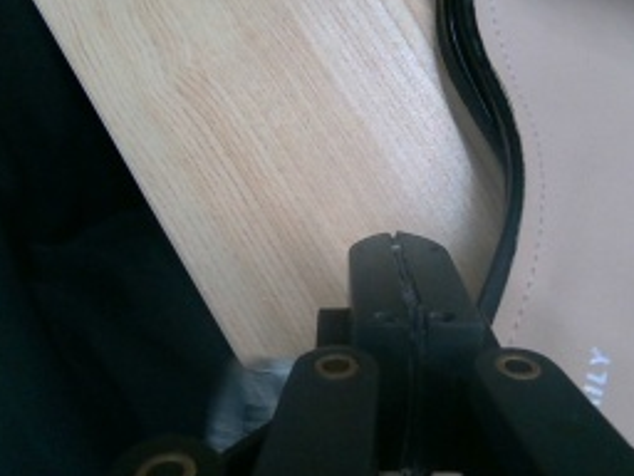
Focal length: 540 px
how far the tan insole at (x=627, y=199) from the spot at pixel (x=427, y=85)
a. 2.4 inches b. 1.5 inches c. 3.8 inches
a
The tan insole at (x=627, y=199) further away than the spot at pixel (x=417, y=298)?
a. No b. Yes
b
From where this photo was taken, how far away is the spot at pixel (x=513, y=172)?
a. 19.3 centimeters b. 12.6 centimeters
b
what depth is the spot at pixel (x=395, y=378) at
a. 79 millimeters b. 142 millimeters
a
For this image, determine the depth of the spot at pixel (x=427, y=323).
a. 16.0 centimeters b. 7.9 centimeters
b
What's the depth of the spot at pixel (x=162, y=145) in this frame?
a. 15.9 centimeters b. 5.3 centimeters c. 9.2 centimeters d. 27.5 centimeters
a
